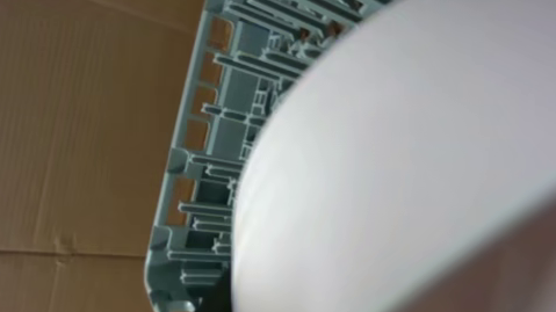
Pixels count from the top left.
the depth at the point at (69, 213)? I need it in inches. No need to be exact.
22 in.
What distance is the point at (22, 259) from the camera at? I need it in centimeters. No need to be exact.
54 cm.
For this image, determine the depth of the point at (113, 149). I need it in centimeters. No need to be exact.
57 cm.
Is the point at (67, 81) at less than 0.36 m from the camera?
No.
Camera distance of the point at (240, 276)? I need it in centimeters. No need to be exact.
8 cm.
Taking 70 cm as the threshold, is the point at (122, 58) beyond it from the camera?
No.
